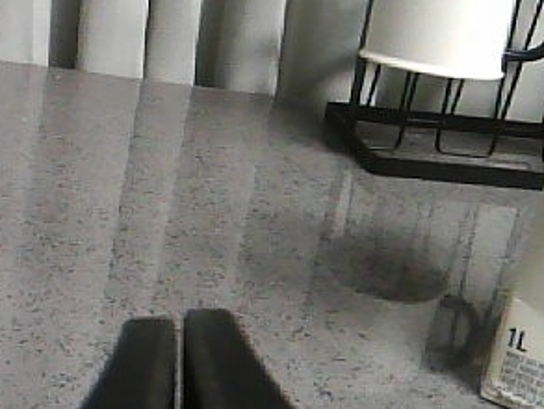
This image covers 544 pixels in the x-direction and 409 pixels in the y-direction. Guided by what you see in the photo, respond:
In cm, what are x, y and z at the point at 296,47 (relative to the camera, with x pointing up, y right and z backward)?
(14.0, 2.2, -81.2)

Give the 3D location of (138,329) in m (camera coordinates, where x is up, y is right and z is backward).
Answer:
(-0.015, -0.016, -0.111)

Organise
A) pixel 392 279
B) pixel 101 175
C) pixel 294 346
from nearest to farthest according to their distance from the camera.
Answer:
pixel 294 346 < pixel 392 279 < pixel 101 175

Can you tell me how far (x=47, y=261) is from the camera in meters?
0.426

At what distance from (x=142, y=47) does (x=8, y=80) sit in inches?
5.26

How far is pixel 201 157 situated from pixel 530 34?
254 mm

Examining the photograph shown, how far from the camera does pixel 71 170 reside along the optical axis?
54.1 centimetres

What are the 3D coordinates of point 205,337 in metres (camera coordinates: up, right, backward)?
(-0.016, -0.008, -0.109)

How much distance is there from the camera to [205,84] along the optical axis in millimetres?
813

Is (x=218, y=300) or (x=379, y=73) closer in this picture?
(x=218, y=300)

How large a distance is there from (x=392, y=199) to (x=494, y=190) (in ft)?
0.312

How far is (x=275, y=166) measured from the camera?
2.020ft

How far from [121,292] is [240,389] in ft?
1.059

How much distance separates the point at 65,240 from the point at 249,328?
111 millimetres

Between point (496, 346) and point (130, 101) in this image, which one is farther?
point (130, 101)

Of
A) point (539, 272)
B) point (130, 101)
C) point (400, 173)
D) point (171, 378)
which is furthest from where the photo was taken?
point (130, 101)

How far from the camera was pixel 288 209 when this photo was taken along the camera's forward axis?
54.8 cm

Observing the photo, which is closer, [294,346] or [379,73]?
[294,346]

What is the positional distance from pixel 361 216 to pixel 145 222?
0.138 meters

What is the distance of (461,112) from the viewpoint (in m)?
0.752

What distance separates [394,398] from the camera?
0.373 meters

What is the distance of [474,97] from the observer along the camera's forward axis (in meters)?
0.746

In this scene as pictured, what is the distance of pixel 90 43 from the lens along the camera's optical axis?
29.93 inches
